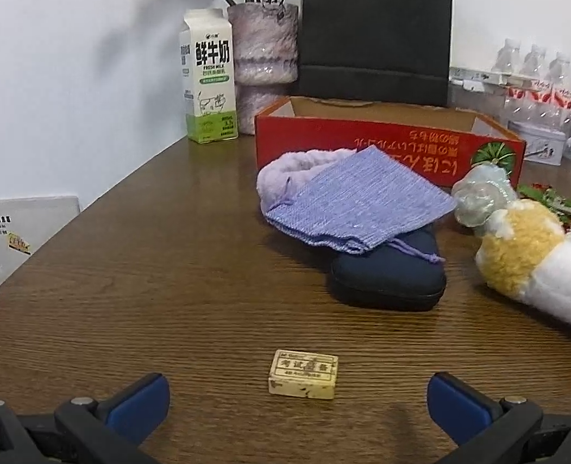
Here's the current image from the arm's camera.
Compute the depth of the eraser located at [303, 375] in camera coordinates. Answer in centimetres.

~17.7 centimetres.

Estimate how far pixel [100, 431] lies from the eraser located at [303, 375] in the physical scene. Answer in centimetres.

~11.6 centimetres.

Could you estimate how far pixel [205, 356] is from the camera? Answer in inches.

~8.2 inches.

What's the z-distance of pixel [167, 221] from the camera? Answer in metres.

~0.372 metres.

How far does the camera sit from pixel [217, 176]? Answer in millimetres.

~490 millimetres.

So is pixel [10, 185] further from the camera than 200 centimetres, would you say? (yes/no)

No.

